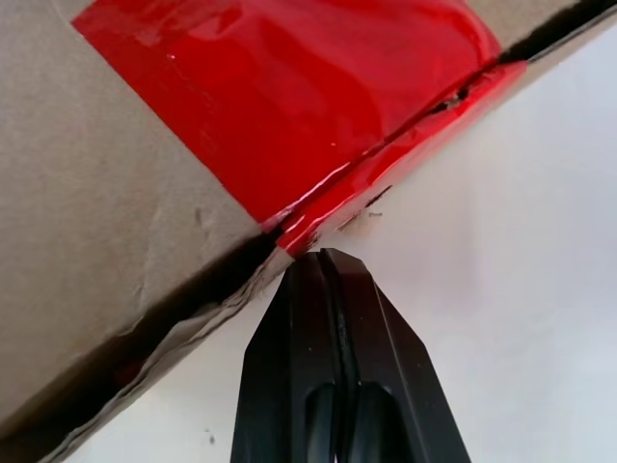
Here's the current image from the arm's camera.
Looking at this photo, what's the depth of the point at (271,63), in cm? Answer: 7.3 centimeters
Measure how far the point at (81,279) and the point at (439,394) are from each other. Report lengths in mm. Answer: 62 millimeters
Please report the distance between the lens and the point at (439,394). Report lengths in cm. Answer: 6.0 centimeters
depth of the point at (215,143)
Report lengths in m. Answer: 0.069 meters
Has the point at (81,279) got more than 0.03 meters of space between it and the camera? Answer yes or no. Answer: Yes
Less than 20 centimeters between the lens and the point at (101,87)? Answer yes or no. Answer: Yes
